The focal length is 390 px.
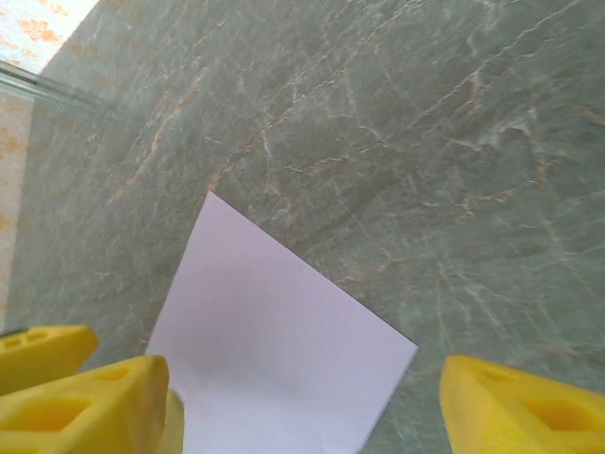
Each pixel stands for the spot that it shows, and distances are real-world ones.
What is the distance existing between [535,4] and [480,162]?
0.071 m

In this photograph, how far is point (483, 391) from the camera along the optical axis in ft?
0.240

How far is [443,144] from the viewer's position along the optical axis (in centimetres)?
18.4

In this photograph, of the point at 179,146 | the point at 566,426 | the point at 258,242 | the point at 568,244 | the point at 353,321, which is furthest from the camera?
the point at 179,146

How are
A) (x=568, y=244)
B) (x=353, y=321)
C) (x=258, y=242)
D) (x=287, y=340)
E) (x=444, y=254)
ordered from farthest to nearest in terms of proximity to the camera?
(x=258, y=242) → (x=287, y=340) → (x=353, y=321) → (x=444, y=254) → (x=568, y=244)

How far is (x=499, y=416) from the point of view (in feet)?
0.221

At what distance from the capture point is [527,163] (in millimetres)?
159

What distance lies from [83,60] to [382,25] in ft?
1.680

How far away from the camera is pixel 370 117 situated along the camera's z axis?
8.42 inches

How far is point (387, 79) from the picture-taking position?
0.211m

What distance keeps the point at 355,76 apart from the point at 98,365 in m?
0.361

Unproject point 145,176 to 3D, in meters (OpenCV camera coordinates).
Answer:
(-0.151, -0.049, 0.378)

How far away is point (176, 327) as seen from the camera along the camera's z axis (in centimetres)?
30.6

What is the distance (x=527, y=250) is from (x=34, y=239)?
653 mm

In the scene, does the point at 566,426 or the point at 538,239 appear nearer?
the point at 566,426

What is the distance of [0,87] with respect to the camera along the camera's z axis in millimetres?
702

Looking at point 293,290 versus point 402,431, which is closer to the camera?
point 402,431

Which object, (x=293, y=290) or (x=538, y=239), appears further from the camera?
(x=293, y=290)

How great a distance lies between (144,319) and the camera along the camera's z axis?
0.340 meters

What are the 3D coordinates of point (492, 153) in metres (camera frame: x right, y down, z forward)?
(0.082, -0.032, 0.169)

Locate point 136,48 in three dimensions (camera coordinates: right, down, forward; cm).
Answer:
(-18.7, -20.1, 43.9)

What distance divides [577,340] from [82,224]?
49.2cm

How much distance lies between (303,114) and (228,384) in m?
0.181
